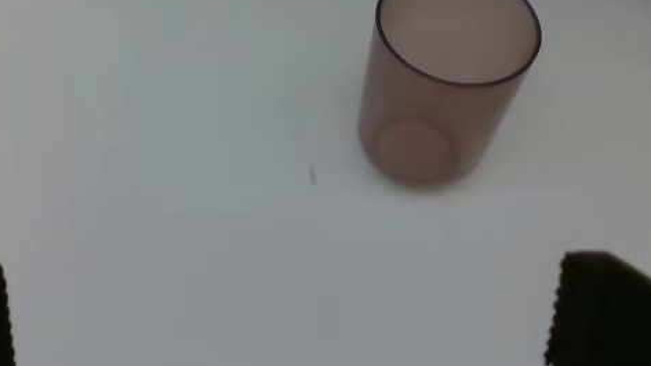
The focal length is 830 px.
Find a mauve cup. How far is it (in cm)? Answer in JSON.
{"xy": [458, 33], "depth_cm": 38.8}
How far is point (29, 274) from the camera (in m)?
0.375
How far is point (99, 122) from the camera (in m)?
0.427
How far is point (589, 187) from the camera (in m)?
0.414
